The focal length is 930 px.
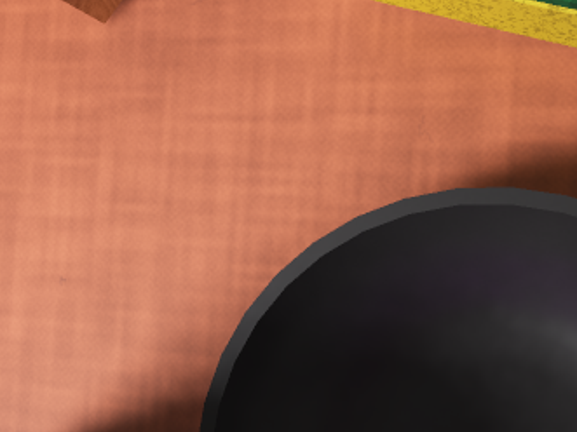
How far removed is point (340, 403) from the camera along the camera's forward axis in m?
0.19

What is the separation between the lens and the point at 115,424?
0.21 metres

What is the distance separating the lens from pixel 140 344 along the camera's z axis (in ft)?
0.69

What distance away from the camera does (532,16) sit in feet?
0.56

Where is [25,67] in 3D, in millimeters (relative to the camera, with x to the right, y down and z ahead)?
(-63, -36, 223)

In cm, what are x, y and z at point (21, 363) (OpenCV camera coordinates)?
(-6.3, 3.5, 21.7)

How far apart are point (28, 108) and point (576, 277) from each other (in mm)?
131

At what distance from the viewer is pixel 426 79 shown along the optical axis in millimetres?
194

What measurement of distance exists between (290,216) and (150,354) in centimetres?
4.5

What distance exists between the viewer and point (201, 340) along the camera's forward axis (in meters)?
0.20

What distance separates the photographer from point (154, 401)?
0.21 metres

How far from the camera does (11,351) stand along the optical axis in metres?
0.22

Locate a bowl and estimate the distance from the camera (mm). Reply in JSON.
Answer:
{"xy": [502, 396], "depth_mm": 181}
